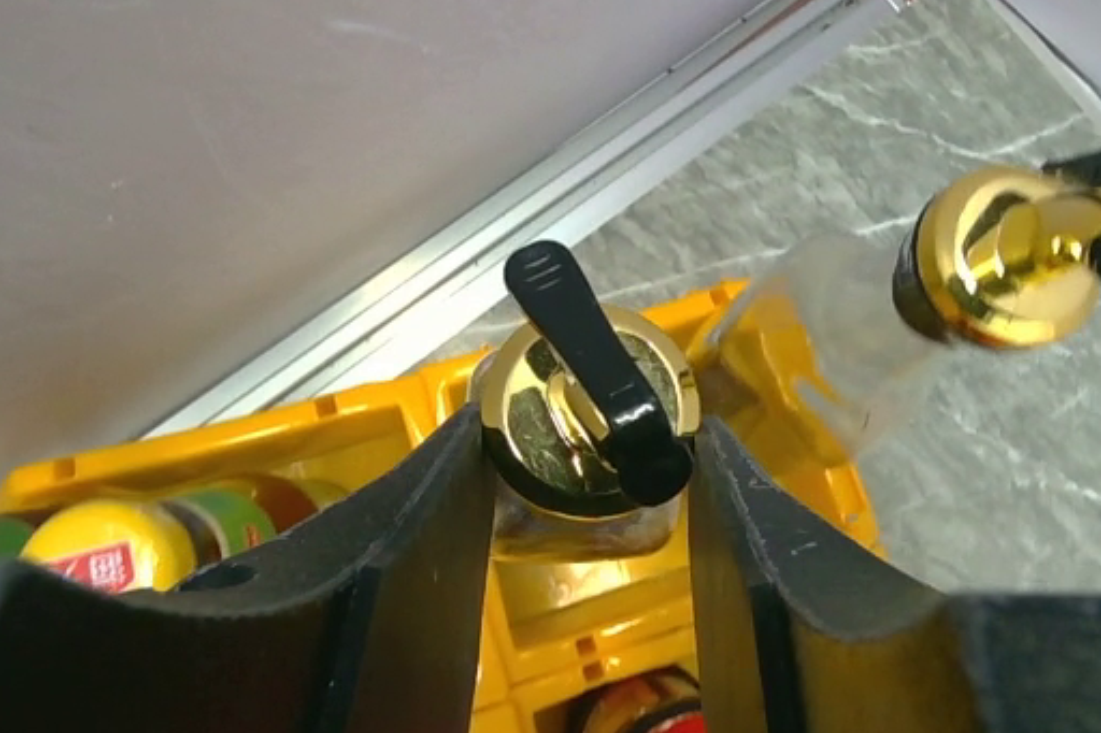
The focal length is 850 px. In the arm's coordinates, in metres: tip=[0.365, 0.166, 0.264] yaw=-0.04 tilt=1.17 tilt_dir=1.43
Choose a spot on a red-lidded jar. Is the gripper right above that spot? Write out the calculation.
Red-lidded jar: pixel (637, 731)
Where the gripper would land: (598, 429)
Offset right in the image ≈ 0.037 m
Offset up in the image ≈ -0.073 m
Image right, in the arm's axes = (cos(yaw), sin(yaw)) = (cos(-0.04), sin(-0.04)) = (0.999, -0.040)
Image up, in the arm's axes = (-sin(yaw), cos(yaw)) = (0.040, 0.999)
Move = offset right × image right + offset up × image up = 0.037 × (0.999, -0.040) + (-0.073) × (0.040, 0.999) = (0.034, -0.074) m
New position = tip + move = (0.365, 0.166) + (0.034, -0.074) = (0.399, 0.092) m
Length of the move = √(0.034² + (-0.074)²) = 0.081 m
Lined up (within 0.02 m)? 0.081 ≥ 0.02, so no
